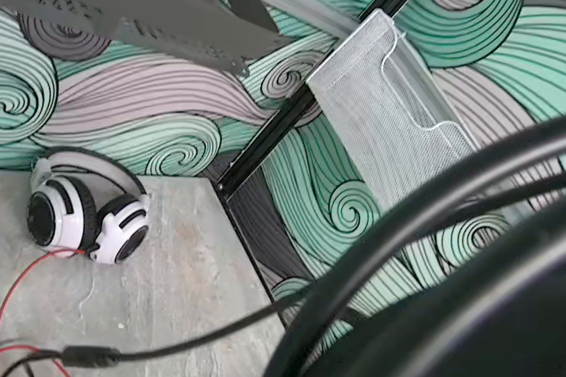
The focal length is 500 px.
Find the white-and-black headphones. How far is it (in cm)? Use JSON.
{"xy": [67, 222], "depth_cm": 62.0}
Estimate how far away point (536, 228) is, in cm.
5.5
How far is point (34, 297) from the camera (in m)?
0.629
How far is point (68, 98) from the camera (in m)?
0.701
